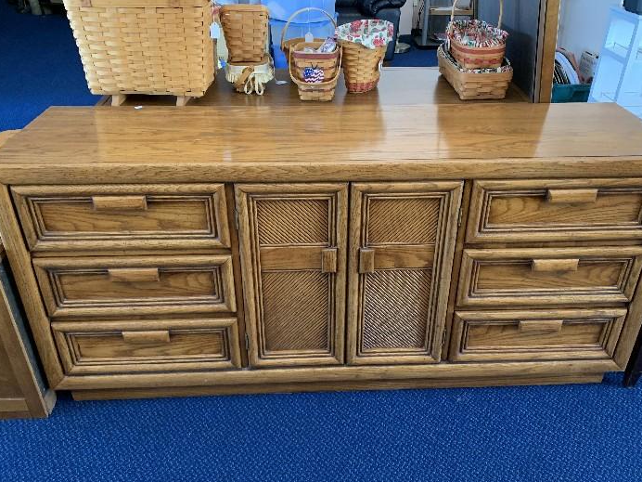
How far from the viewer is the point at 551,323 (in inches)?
60.2

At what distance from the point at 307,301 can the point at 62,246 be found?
0.61m

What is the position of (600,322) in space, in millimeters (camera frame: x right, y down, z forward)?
(779, 228, 1547)

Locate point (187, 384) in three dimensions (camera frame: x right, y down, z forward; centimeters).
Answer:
(-37, 40, 158)

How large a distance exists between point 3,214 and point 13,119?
2.52 m

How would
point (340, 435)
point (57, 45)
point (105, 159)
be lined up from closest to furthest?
point (105, 159)
point (340, 435)
point (57, 45)

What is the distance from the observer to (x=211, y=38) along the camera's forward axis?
5.38 ft

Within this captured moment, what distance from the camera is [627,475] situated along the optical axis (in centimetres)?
140

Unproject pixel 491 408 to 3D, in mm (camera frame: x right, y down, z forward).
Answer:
(487, 478, 1593)

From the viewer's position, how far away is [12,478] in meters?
1.41

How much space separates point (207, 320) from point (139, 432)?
0.37 metres

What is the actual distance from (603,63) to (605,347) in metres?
2.19

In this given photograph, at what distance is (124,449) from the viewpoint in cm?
148

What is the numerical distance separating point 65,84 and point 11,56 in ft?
3.68

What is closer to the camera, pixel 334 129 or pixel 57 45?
pixel 334 129

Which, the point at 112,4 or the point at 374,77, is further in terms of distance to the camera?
the point at 374,77

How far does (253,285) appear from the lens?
144 centimetres

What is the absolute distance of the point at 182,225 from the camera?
1.35 meters

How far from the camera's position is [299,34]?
6.76 ft

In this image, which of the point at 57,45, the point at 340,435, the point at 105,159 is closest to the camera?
the point at 105,159

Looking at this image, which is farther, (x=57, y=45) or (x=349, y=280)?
(x=57, y=45)

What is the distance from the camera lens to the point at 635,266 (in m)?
1.45

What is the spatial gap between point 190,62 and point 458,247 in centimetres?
86
